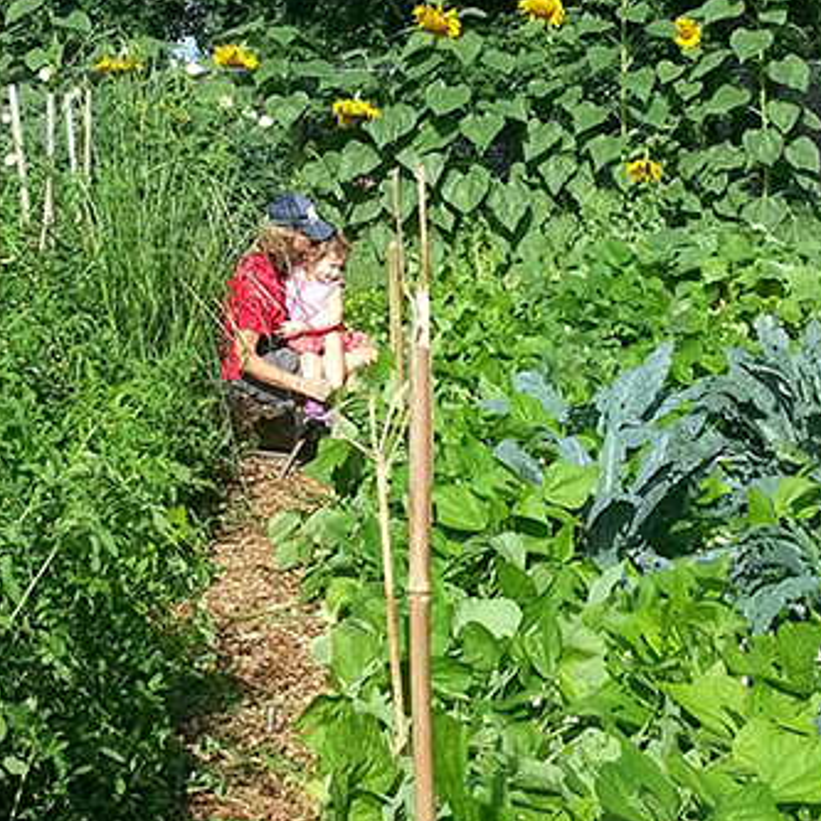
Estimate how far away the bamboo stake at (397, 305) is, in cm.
174.3
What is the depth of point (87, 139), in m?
5.324
